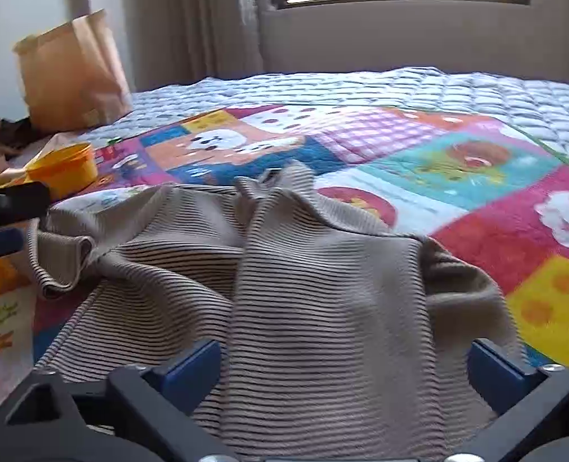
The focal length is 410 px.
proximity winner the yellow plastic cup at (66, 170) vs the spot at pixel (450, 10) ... The yellow plastic cup at (66, 170).
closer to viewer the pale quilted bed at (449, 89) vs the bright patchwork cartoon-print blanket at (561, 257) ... The bright patchwork cartoon-print blanket.
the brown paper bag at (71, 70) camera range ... 0.988 metres.
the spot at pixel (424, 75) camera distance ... 1.039 metres.
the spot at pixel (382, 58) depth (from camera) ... 1.888 metres.
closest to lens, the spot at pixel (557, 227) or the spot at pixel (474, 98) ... The spot at pixel (557, 227).
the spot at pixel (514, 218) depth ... 0.321 metres.
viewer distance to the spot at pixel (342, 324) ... 0.219 metres.
